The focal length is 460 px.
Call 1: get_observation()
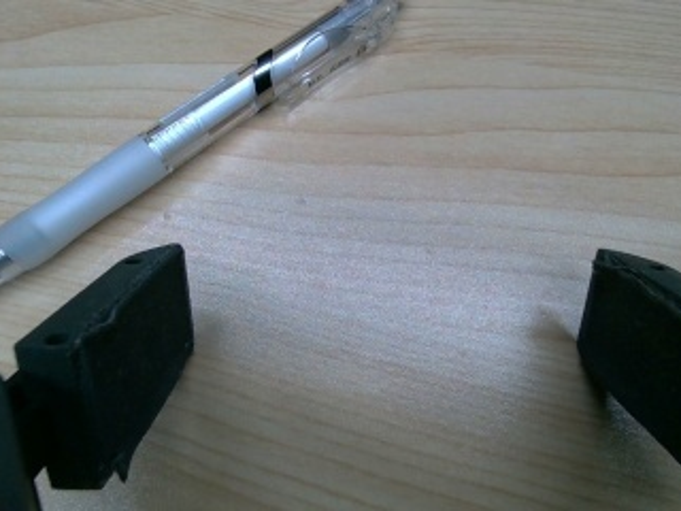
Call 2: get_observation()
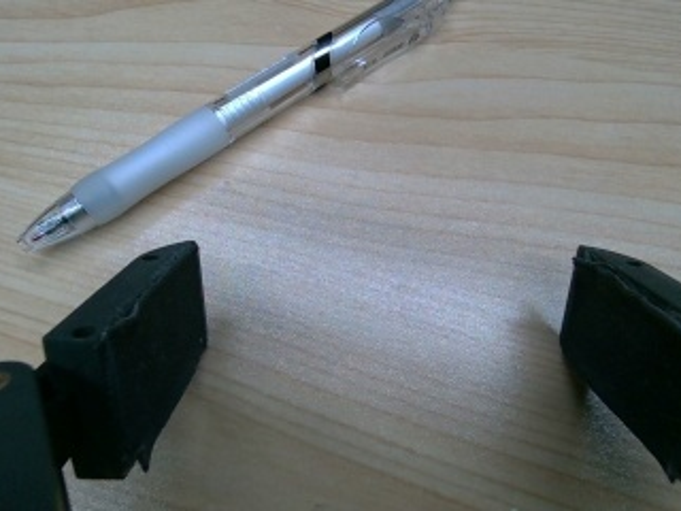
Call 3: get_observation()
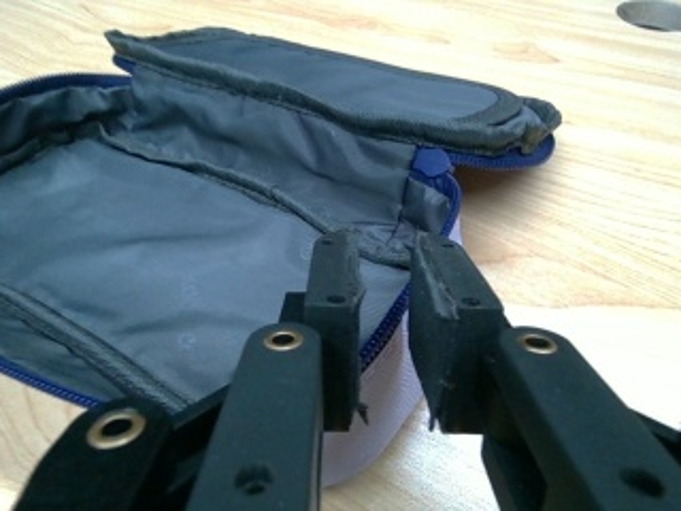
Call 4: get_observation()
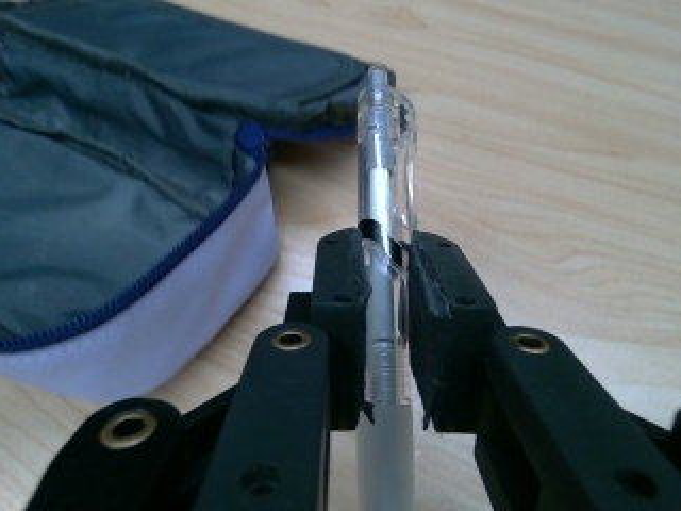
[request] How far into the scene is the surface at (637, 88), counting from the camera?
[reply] 9.9 inches.
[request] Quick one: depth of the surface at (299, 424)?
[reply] 2.2 inches.
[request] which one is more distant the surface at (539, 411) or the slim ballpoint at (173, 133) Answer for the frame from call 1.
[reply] The slim ballpoint at (173, 133).
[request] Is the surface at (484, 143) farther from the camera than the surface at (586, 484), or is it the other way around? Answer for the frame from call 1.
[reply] The surface at (484, 143).
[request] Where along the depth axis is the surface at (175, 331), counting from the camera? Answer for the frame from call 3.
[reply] 6.2 inches.
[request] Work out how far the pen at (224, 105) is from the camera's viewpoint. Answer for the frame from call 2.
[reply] 4.7 inches.
